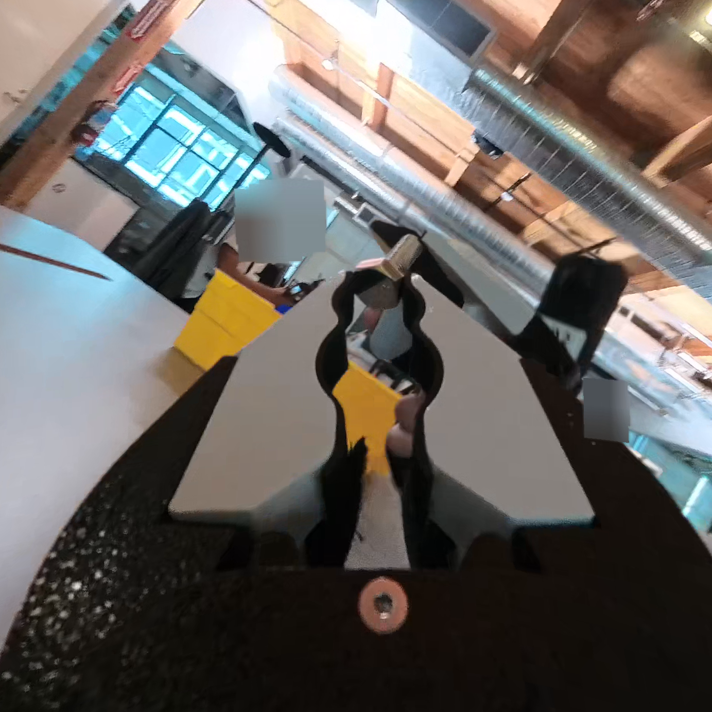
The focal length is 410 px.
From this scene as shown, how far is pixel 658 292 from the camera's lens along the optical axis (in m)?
4.193

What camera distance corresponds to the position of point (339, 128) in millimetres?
4713

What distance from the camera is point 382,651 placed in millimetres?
49

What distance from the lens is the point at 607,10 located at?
233.4cm

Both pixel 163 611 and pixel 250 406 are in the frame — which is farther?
pixel 250 406

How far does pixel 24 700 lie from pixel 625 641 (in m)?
0.067

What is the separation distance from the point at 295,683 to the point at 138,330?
0.481 m

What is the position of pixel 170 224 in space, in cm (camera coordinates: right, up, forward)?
(-96.2, 70.3, 216.7)

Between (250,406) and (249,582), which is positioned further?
(250,406)

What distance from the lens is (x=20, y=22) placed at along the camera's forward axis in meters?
3.484

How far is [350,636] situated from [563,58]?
388.5 cm

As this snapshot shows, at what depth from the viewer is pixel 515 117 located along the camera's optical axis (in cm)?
251.4

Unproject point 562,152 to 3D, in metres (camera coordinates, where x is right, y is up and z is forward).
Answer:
(1.368, 1.356, 2.543)

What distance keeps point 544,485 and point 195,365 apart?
0.472 metres

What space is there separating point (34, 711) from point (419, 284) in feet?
0.347

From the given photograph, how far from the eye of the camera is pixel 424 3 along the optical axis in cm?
229.0

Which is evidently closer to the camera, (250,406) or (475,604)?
(475,604)

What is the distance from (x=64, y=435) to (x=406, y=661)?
0.221 meters

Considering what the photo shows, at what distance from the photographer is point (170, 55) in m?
4.785

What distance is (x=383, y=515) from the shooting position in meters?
0.424

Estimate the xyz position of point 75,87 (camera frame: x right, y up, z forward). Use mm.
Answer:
(-2024, 1962, 2942)
